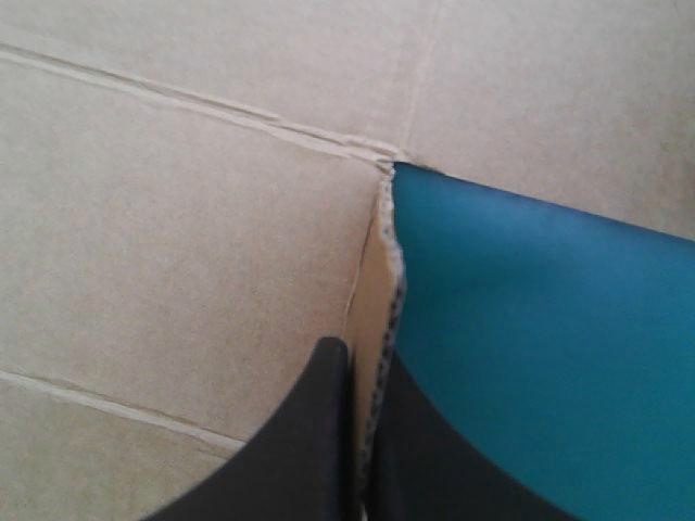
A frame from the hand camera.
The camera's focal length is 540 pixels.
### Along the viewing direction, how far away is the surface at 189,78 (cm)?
Roughly 15.4 centimetres from the viewpoint.

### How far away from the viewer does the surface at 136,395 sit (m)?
I'd estimate 0.174 metres.

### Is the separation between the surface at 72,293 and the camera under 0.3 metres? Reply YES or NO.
YES.

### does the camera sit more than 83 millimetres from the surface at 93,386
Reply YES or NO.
YES.

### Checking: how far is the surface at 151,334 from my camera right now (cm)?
Depth: 16.9 centimetres.

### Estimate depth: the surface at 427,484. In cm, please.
Maybe 6.7 centimetres.

